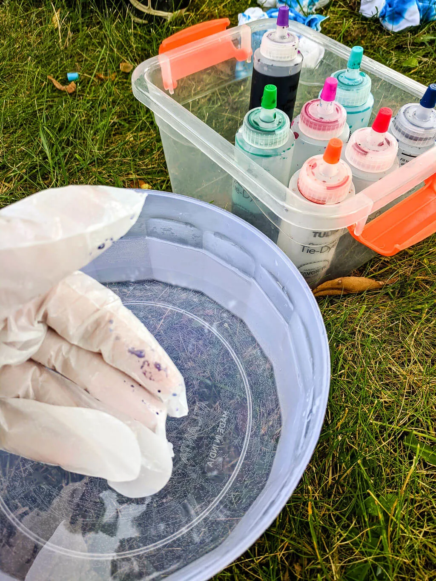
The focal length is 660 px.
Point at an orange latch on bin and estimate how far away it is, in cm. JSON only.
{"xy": [200, 50], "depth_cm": 77.3}
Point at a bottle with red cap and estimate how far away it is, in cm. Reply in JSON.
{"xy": [320, 191], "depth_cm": 63.9}
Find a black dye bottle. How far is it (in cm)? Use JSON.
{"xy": [277, 65], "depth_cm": 72.4}
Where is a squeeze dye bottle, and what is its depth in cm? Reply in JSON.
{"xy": [265, 153], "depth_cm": 68.5}
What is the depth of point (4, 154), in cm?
89.0
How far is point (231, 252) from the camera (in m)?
0.73
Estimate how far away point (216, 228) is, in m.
0.73
